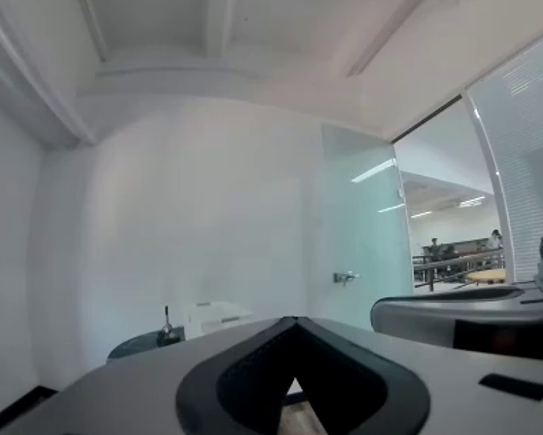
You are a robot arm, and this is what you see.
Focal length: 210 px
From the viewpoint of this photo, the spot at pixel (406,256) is 5.7 ft away.
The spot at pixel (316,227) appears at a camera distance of 5.5 ft.
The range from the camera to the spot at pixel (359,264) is 5.3 ft.
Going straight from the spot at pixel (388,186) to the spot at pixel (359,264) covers 2.8 ft.
